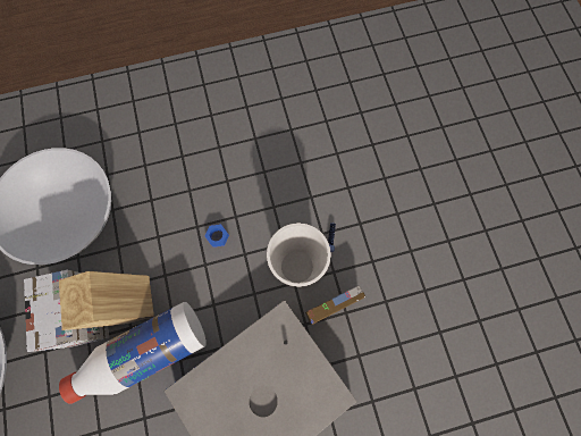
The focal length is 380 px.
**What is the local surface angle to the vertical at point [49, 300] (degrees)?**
90

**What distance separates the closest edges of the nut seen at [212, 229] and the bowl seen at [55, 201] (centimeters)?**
11.8

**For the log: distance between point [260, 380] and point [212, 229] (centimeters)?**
19.2

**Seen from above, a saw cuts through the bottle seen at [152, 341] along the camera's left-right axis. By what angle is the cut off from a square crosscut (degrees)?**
62

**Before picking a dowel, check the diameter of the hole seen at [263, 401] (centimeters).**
3.1

